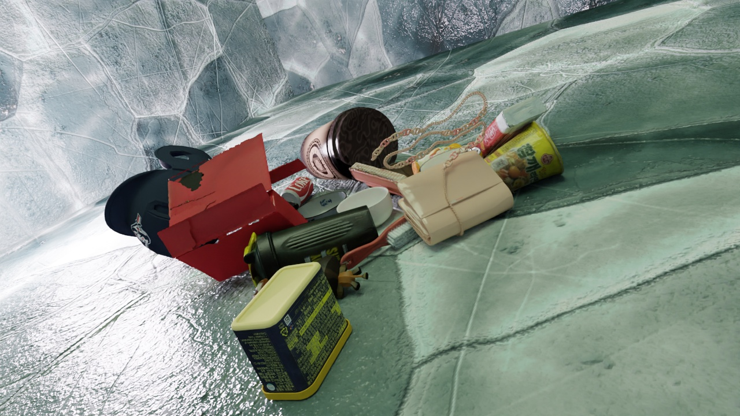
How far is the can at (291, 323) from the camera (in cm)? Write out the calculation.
Edge pixels: (266, 283), (319, 388)
Real size ≈ 14.3 cm
Apparent size = √((319 - 266)² + (388 - 283)²) = 118 px
Focal length ≈ 530 px
Distance from the camera = focal length × real size / apparent size = 530 × 14.3 / 118 = 64.2 cm
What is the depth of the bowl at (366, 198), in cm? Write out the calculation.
Edge pixels: (336, 208), (393, 207)
Real size ≈ 10.6 cm
Apparent size = √((393 - 336)² + (208 - 207)²) = 57 px
Distance from the camera = focal length × real size / apparent size = 530 × 10.6 / 57 = 98.6 cm
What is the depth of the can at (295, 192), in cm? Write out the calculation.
Edge pixels: (310, 179), (287, 202)
Real size ≈ 7.8 cm
Apparent size = √((310 - 287)² + (202 - 179)²) = 33 px
Distance from the camera = focal length × real size / apparent size = 530 × 7.8 / 33 = 125.3 cm
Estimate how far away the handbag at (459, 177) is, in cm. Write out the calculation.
Edge pixels: (371, 158), (485, 99)
Real size ≈ 19.2 cm
Apparent size = √((485 - 371)² + (158 - 99)²) = 128 px
Distance from the camera = focal length × real size / apparent size = 530 × 19.2 / 128 = 79.5 cm
